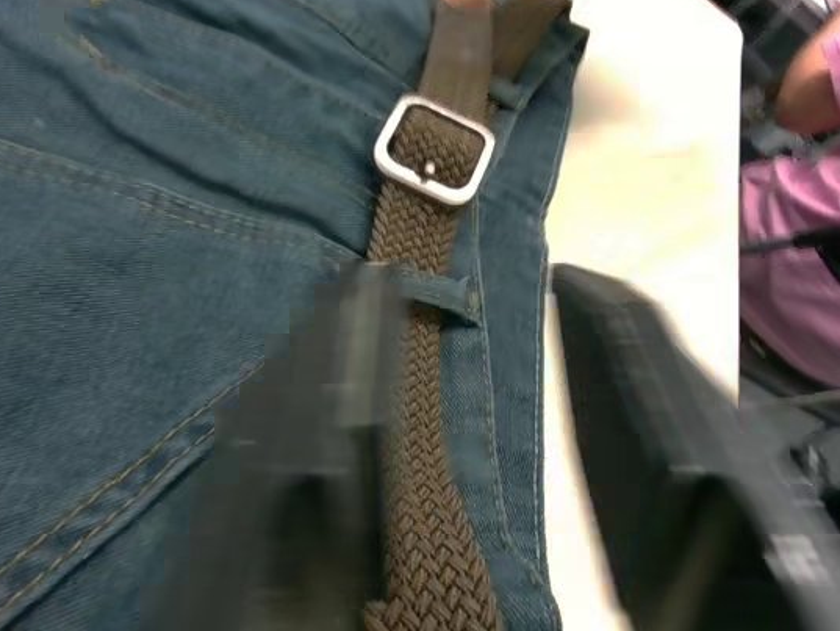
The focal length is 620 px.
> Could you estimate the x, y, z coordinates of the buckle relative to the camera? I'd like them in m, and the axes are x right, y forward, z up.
[0.006, 0.212, 0.021]
